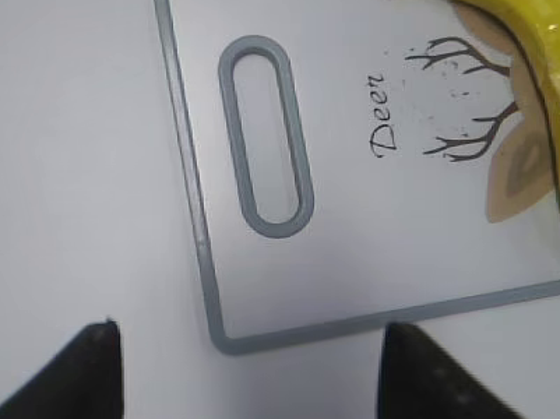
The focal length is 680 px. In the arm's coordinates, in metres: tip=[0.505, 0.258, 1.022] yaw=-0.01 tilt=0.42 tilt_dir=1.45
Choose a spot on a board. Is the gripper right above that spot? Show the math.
Board: at (347, 18)
Where the gripper would land: (220, 277)
Offset right in the picture ≈ 0.069 m
Offset up in the picture ≈ 0.145 m
Picture right, in the arm's axes = (cos(yaw), sin(yaw)) = (cos(-0.01), sin(-0.01)) = (1.000, -0.010)
Picture up, in the arm's axes = (-sin(yaw), cos(yaw)) = (0.010, 1.000)
Move = offset right × picture right + offset up × picture up = 0.069 × (1.000, -0.010) + 0.145 × (0.010, 1.000) = (0.070, 0.144) m
New position = tip + move = (0.505, 0.258) + (0.070, 0.144) = (0.575, 0.402) m
Length of the move = √(0.070² + 0.144²) = 0.160 m
Lined up (within 0.02 m)? 0.160 ≥ 0.02, so no
